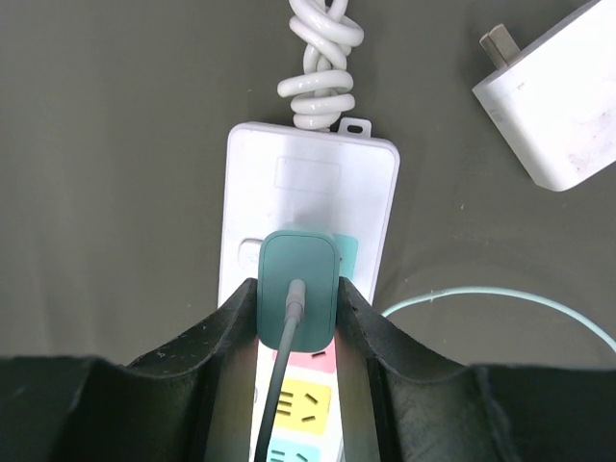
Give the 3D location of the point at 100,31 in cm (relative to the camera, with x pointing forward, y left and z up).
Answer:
(19.4, 10.8, 10.6)

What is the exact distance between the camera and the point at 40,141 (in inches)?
8.52

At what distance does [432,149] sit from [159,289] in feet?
0.583

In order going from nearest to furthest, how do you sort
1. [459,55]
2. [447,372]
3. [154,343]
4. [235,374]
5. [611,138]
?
[447,372] < [235,374] < [611,138] < [459,55] < [154,343]

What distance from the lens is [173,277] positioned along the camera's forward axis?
22.9cm

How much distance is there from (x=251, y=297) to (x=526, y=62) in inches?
5.35

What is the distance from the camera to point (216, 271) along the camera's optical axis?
223mm

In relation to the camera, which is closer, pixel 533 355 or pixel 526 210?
pixel 526 210

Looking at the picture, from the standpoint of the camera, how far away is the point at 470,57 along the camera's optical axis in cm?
17.3

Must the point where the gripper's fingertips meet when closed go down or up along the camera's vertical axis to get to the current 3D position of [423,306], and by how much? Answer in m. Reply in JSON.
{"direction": "down", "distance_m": 0.020}

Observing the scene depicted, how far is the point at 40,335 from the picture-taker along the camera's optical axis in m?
0.257

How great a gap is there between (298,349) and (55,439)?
10.5 centimetres

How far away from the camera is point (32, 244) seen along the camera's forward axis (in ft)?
0.778

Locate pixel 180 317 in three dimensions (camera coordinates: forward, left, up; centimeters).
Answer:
(23.6, 8.0, -5.2)

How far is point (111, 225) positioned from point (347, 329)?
7.04 inches

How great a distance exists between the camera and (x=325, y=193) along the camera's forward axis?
171 millimetres

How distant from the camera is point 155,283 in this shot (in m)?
0.232

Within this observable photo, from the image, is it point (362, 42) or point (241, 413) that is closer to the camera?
point (241, 413)

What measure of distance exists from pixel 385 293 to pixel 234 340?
139 millimetres

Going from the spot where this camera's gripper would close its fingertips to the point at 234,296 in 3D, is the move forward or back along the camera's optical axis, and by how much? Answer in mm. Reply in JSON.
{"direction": "back", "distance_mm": 30}

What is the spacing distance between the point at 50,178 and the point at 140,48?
9.6 centimetres

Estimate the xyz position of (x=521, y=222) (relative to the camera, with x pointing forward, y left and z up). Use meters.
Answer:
(0.191, -0.109, 0.006)

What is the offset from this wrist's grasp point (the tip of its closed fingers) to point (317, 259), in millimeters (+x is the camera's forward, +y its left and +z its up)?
(-22, -7, 12)

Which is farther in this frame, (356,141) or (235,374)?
(356,141)

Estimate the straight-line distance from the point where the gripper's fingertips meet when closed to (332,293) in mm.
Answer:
24

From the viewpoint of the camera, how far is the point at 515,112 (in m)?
0.150

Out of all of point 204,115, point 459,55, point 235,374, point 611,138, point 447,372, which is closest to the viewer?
point 447,372
